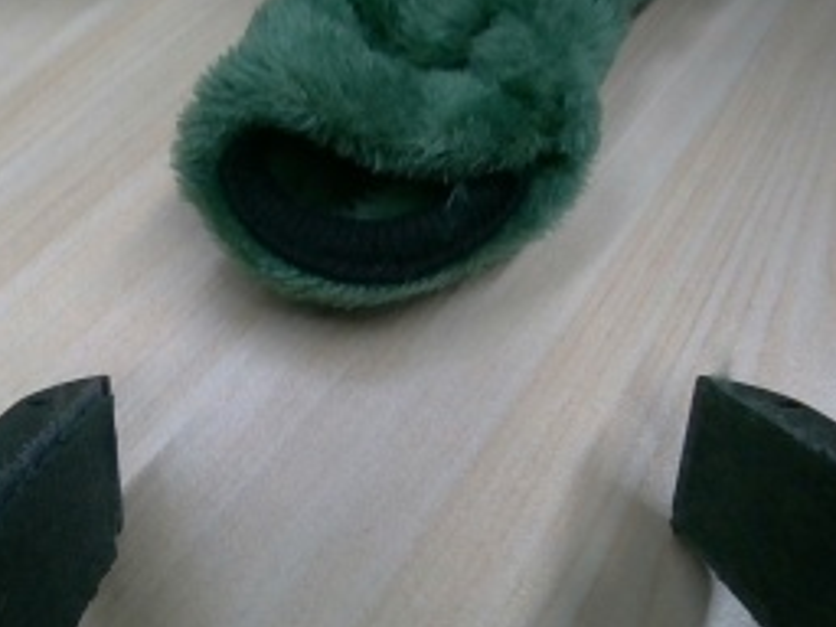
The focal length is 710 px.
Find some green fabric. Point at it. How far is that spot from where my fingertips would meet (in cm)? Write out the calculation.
Where the fingertips would meet: pixel (397, 419), depth ≈ 11.4 cm
Green fabric: pixel (435, 76), depth ≈ 10.8 cm
Forward = object depth − fingertip depth = 10.8 − 11.4 = -0.6 cm
Right of the fingertips ≈ 0.6 cm
Down from the fingertips ≈ -5.3 cm
Distance = √(forward² + right² + down²) = √((-0.6)² + 0.6² + (-5.3)²) = 5.4 cm
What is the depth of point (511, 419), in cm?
11.1
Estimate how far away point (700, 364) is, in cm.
11.5
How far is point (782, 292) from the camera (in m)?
0.122
